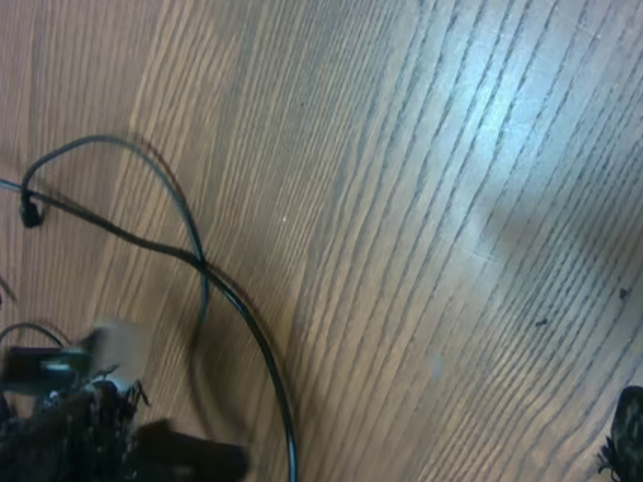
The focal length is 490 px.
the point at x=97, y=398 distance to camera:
0.092 metres.
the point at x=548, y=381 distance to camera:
0.227 metres.
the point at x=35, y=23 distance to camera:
0.387 metres.
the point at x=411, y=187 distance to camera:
0.247 metres.
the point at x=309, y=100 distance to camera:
0.271 metres.
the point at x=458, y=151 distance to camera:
0.231 metres.
